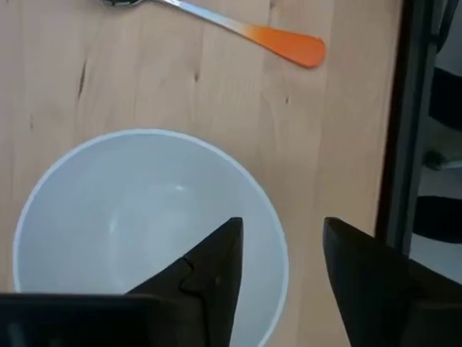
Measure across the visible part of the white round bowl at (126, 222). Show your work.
True size ≈ 14.0 cm
Edge pixels: (29, 194), (288, 261)
Size in the image = √((288 - 29)² + (261 - 194)²) = 268 px
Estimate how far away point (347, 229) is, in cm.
9.1
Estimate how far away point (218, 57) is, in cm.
23.3
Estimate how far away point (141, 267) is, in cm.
23.1
